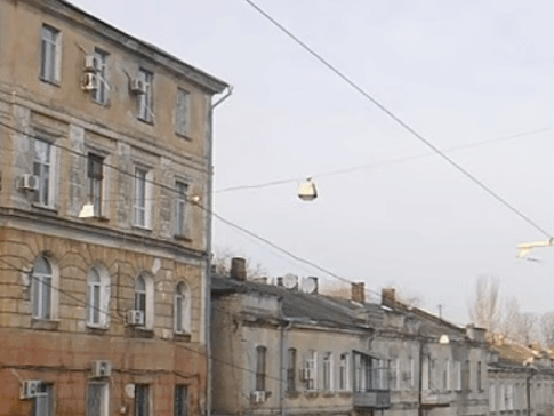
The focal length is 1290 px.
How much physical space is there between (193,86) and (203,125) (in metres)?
1.46

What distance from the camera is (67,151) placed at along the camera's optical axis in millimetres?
39025

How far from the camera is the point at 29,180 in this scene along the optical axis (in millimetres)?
36706

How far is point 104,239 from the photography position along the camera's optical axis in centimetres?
4047

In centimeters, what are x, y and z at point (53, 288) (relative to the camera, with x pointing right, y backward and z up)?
(-643, -3824, -235)

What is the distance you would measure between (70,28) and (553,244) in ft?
61.8

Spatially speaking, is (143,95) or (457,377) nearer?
(143,95)

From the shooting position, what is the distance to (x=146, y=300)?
141 ft

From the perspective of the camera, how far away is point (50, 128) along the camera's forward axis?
3840 cm

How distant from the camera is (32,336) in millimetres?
36975

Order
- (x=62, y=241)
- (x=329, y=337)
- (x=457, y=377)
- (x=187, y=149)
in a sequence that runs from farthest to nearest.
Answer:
(x=457, y=377) > (x=329, y=337) > (x=187, y=149) > (x=62, y=241)

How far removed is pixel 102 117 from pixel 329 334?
18.7 metres

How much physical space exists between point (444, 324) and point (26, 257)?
1531 inches

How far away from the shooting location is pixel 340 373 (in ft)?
186

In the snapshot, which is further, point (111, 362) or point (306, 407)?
point (306, 407)

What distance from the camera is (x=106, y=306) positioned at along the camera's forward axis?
40.5 metres

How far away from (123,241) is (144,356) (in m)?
3.79

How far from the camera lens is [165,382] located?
4319 centimetres

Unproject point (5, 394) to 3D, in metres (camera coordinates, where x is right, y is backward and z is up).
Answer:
(-7.29, -35.68, -5.06)

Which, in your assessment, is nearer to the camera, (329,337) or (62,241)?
(62,241)

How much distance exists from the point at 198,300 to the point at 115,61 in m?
9.10

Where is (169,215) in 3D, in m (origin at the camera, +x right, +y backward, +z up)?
(-3.58, -44.28, -0.27)

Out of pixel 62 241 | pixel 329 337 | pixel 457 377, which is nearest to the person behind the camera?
pixel 62 241
